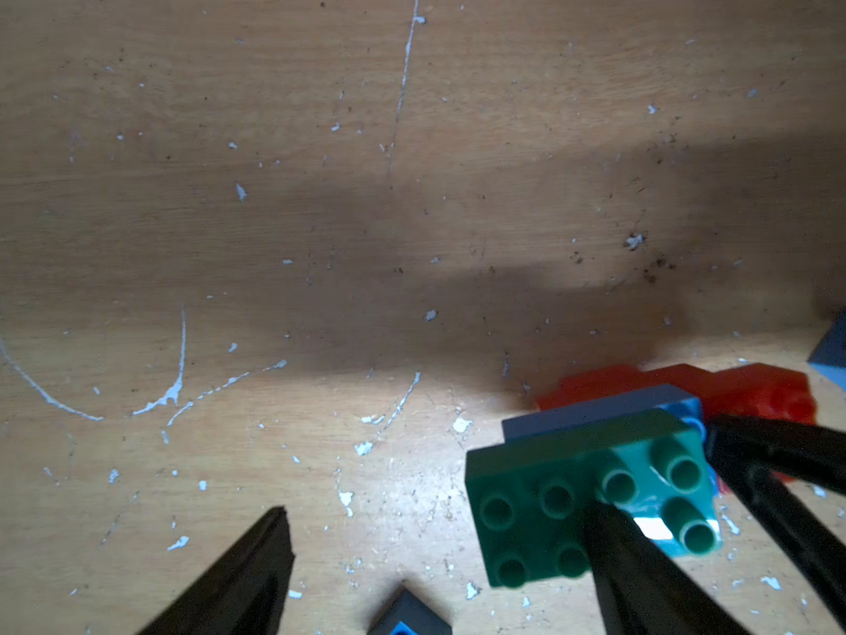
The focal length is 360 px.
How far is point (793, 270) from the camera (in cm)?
16.5
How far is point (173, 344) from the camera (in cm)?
17.3
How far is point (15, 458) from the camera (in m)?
0.18
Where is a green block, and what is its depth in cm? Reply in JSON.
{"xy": [535, 523], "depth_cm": 8.7}
